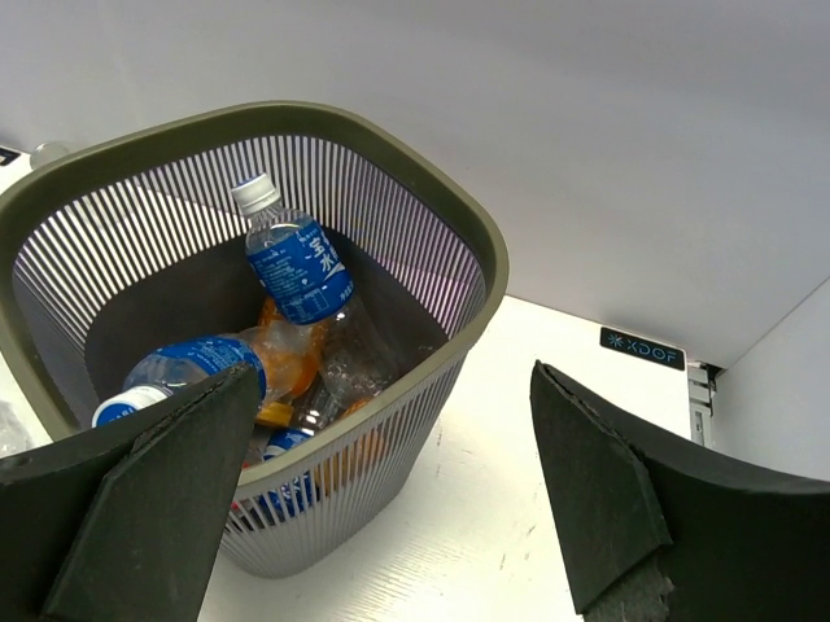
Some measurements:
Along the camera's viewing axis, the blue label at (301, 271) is 38.2 cm out.
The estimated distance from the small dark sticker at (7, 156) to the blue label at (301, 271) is 65.6 cm.
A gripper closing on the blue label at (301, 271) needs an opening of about 5.9 cm.
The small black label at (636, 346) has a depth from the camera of 65.4 cm.
